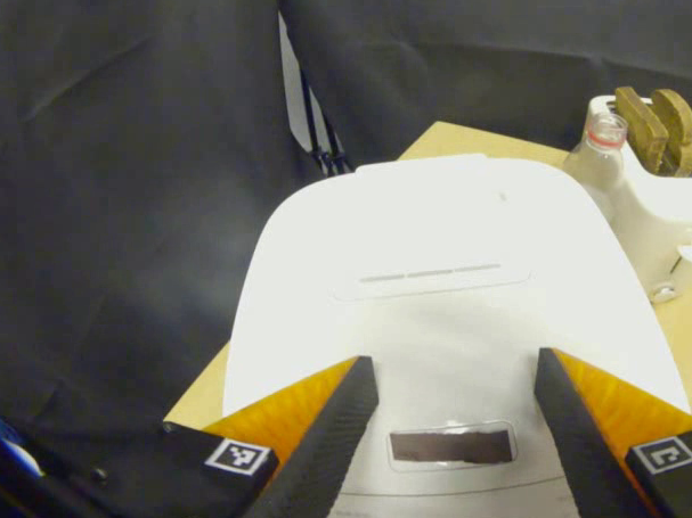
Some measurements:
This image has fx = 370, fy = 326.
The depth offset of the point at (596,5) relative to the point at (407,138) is -17 inches.
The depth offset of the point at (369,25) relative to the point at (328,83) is -7 inches.
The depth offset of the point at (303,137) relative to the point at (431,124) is 11 inches.
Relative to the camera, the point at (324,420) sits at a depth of 5 inches.
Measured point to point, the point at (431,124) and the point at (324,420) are 27 inches apart.
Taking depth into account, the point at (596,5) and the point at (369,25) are 17 inches apart.
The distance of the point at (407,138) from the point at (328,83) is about 9 inches.
